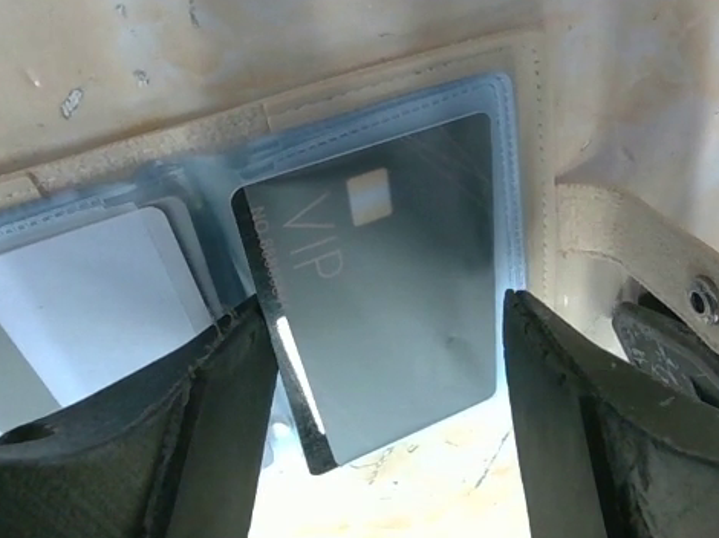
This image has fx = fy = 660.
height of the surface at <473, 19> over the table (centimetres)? about 0.0 centimeters
